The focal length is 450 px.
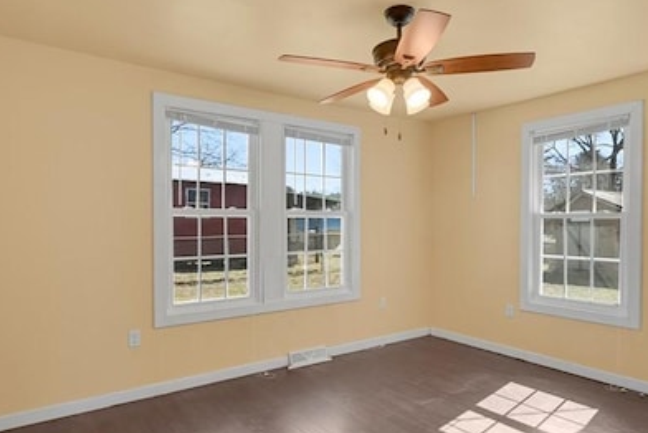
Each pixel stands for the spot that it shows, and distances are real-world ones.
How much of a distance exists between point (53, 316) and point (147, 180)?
1.15 m

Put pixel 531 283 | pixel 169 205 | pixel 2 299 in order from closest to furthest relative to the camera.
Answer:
pixel 2 299 < pixel 169 205 < pixel 531 283

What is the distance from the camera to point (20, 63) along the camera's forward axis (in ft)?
9.86

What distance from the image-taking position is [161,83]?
356 centimetres

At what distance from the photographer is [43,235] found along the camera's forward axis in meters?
3.06

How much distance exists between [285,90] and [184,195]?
1.28 m

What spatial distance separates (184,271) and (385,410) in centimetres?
192

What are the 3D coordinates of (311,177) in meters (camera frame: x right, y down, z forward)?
(-0.12, -0.38, 4.52)

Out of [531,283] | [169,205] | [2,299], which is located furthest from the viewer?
[531,283]

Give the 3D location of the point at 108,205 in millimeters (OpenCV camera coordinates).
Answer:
(-1572, -75, 3318)

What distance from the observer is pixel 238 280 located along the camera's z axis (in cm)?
403

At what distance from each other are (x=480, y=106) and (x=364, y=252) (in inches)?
75.3

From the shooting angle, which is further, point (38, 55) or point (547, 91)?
point (547, 91)

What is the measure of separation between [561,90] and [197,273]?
3578 mm

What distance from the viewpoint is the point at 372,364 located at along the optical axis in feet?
14.0

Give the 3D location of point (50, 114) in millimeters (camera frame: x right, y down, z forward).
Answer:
(-1859, -688, 3110)

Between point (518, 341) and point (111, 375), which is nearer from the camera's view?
point (111, 375)

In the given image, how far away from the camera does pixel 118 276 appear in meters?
3.35

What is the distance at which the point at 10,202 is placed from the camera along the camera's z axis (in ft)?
9.69

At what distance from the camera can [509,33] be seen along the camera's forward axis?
2864 mm

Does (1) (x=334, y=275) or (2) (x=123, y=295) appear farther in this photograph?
(1) (x=334, y=275)

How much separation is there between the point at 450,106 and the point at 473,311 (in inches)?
86.5

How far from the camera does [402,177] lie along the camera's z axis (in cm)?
517
